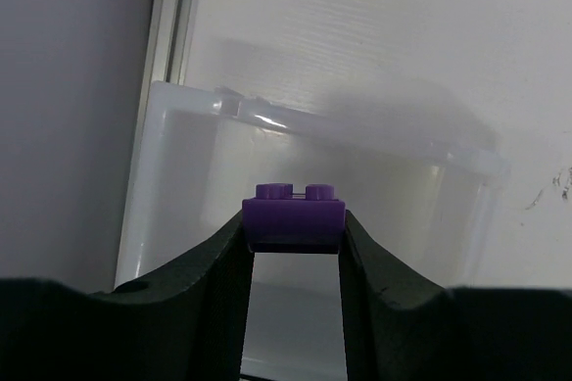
- Please report the distance between the fingertips and the purple brick.
A. 3 cm
B. 6 cm
C. 8 cm
D. 4 cm
- A.
